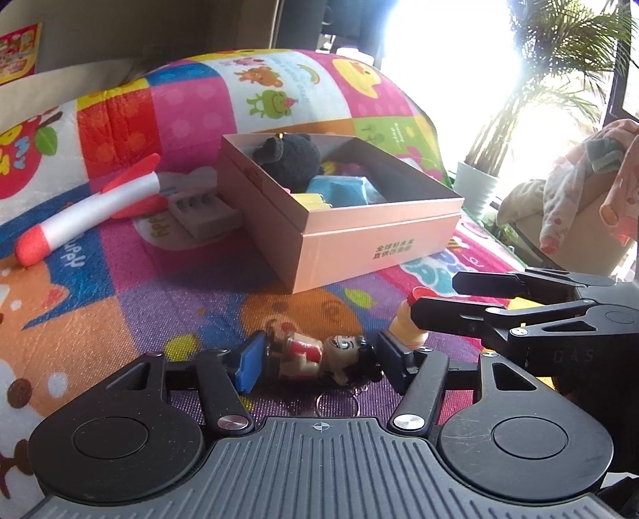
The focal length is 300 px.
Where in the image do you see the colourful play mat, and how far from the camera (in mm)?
(120, 311), 168 mm

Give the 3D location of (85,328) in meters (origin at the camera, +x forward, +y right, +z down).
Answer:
(0.148, -0.154, 0.042)

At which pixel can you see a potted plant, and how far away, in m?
[479, 180], 1.499 m

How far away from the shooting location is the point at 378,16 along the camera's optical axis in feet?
4.006

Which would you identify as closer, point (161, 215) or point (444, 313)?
point (444, 313)

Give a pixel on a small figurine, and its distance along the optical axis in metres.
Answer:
[324,355], 0.136 metres

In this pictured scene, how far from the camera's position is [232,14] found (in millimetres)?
560

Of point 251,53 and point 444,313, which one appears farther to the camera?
point 251,53

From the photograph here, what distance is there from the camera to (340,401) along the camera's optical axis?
6.06 inches

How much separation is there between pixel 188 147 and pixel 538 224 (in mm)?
1040

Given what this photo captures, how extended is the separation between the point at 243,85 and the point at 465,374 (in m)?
0.405

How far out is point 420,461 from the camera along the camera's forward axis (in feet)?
0.159

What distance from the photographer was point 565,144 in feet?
4.043

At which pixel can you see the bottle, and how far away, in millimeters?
(409, 323), 169 millimeters

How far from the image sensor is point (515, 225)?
0.951 m

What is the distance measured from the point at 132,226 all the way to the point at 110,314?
0.385 feet

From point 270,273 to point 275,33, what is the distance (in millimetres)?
695

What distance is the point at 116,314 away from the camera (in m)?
0.165

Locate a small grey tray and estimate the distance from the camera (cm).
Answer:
(204, 212), 26.9 cm

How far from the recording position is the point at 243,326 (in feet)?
0.605

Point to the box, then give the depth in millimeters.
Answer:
(360, 248), 227 millimeters

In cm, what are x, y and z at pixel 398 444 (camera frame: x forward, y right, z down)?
(5.5, 1.7, 3.9)

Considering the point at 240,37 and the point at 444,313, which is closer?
the point at 444,313
